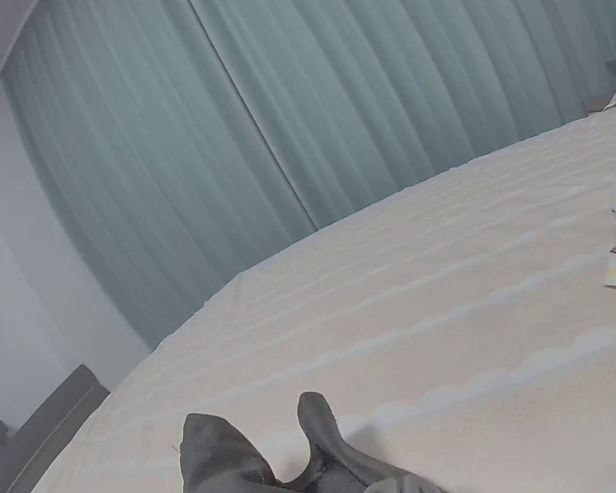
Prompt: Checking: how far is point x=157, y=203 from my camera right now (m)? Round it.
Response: 1.80 m.

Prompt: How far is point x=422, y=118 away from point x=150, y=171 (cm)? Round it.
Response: 145 cm.

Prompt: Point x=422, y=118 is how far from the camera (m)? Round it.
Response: 1.22 m.

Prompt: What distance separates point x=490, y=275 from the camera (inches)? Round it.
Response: 8 in.

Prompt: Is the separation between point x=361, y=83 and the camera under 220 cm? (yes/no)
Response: Yes.

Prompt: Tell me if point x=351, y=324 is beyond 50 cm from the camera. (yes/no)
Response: No.

